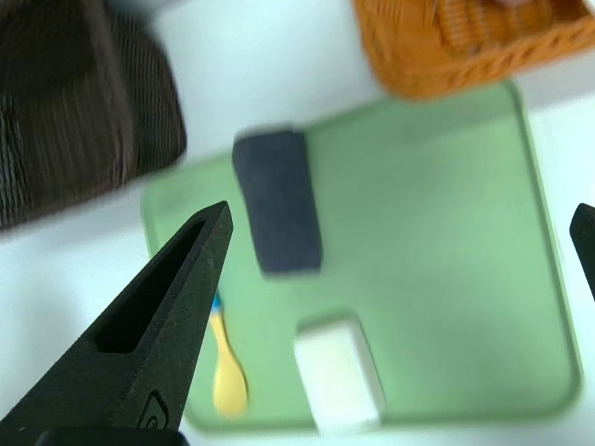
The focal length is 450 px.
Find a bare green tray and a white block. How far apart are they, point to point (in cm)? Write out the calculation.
Bare green tray: at (441, 270), depth ≈ 36.0 cm
White block: at (331, 349), depth ≈ 37.0 cm
Difference across the image ≈ 11.1 cm
Depth difference = 37.0 − 36.0 = 1.0 cm
Total distance = √(difference across the image² + depth difference²) = √(11.1² + 1.0²) = 11.1 cm
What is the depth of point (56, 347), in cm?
54.8
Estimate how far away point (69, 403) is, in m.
0.064
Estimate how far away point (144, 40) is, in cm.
40.8
